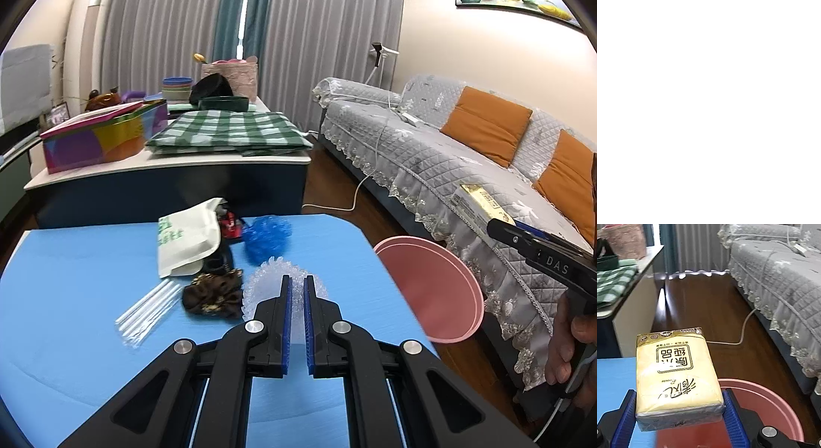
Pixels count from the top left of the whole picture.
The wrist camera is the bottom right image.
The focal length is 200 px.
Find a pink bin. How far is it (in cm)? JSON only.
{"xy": [777, 403], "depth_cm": 32.1}
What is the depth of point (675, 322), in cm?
117.2
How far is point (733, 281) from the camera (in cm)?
150.4
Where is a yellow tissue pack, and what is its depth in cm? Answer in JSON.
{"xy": [680, 373], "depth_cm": 12.3}
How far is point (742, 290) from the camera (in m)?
1.269
